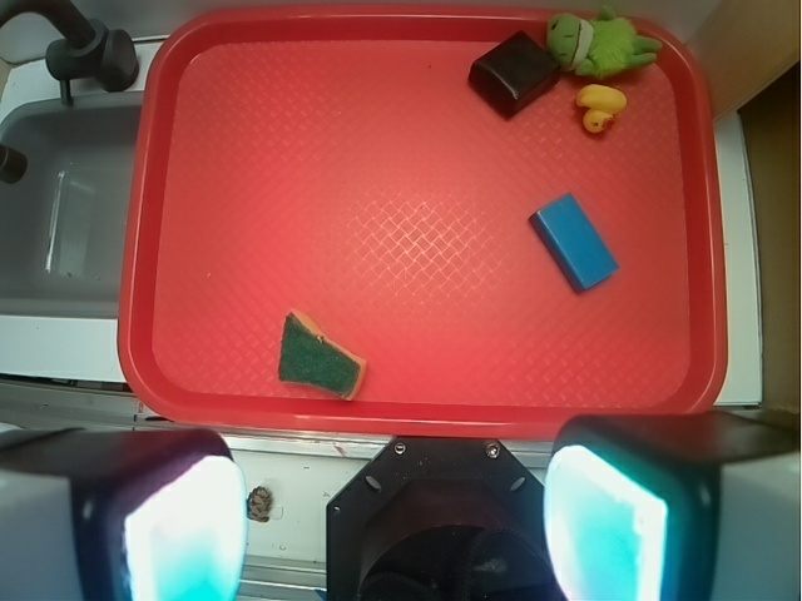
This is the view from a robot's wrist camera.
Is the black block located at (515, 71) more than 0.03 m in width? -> yes
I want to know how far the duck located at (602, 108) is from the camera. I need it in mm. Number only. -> 273
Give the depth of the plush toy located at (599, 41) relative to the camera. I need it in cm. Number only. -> 27.0
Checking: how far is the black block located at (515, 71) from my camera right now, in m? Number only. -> 0.278
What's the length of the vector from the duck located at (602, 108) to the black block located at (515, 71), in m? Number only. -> 0.065
